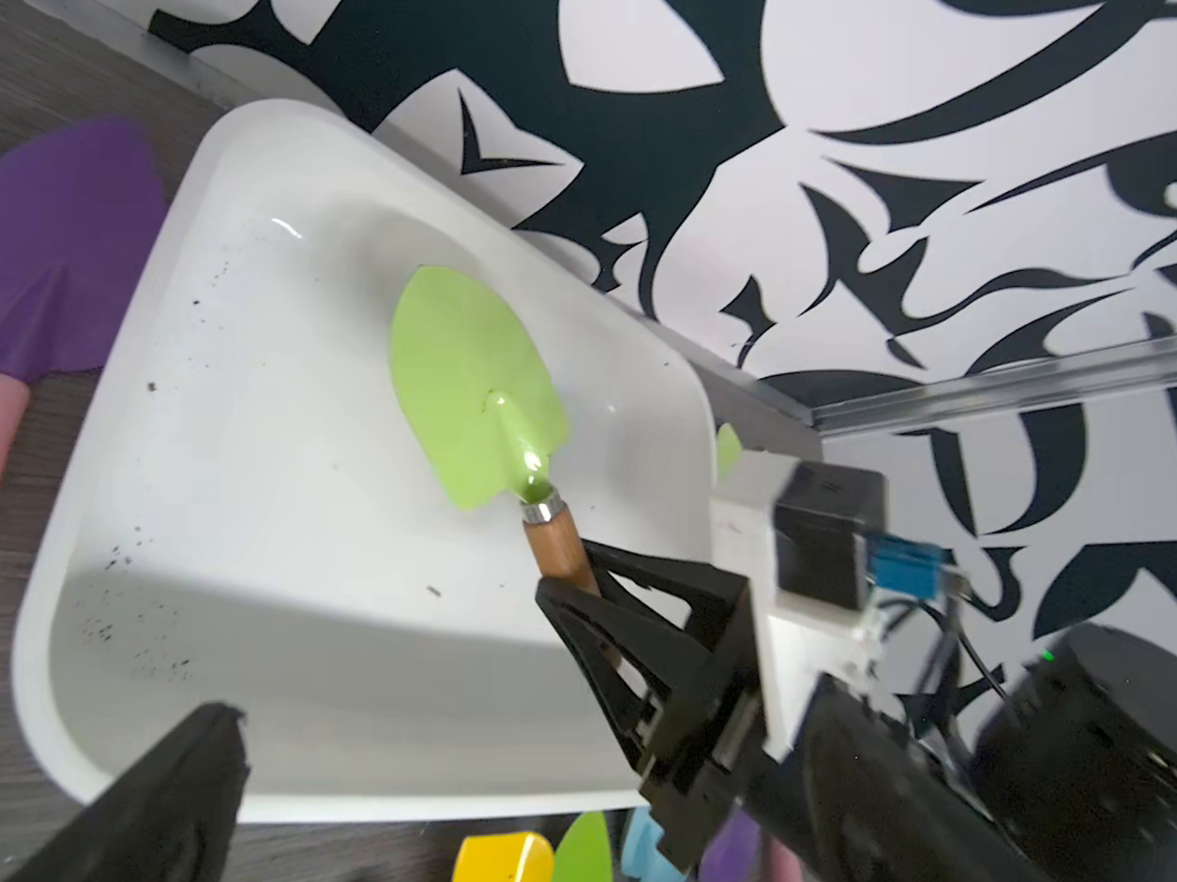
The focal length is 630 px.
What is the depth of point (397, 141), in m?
0.39
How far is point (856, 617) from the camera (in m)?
0.17
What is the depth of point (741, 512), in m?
0.18
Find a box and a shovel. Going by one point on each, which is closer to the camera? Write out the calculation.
Box: at (99, 427), depth ~ 19.1 cm
Shovel: at (475, 399), depth ~ 24.7 cm
Depths: 19.1 < 24.7
Closer: box
